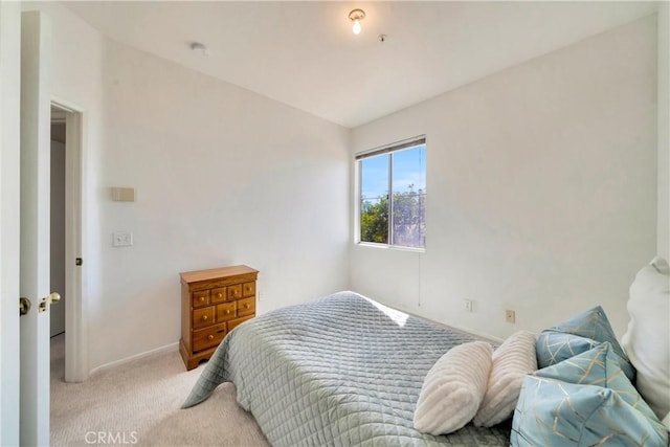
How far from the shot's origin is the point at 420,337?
1.56 m

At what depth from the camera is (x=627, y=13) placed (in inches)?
68.2

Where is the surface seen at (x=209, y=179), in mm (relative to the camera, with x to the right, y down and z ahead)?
(-1221, -429, 2600)

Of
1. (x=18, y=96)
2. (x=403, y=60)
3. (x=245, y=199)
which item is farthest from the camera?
(x=245, y=199)

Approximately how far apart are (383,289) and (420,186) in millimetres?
1389

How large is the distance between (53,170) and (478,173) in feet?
13.6

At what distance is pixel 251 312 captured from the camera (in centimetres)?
247

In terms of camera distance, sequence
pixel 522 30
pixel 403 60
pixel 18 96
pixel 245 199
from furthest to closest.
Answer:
1. pixel 245 199
2. pixel 403 60
3. pixel 522 30
4. pixel 18 96

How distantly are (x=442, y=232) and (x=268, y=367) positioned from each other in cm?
223

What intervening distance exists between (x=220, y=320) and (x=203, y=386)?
623 mm

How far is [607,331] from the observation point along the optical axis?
1.08 meters

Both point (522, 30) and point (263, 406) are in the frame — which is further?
point (522, 30)

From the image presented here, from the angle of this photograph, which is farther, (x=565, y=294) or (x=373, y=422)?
(x=565, y=294)

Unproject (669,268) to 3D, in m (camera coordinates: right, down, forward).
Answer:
(1.19, 0.16, 0.95)

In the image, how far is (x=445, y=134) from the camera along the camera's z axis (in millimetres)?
2826

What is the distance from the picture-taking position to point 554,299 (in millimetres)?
2182

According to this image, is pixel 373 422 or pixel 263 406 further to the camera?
pixel 263 406

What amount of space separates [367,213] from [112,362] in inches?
123

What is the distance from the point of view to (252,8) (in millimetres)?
1741

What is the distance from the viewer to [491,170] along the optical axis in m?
2.51

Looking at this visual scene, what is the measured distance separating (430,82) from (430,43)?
0.60 metres

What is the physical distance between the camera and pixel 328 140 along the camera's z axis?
3.63m

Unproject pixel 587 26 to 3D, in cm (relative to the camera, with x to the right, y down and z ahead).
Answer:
(177, -138, 186)
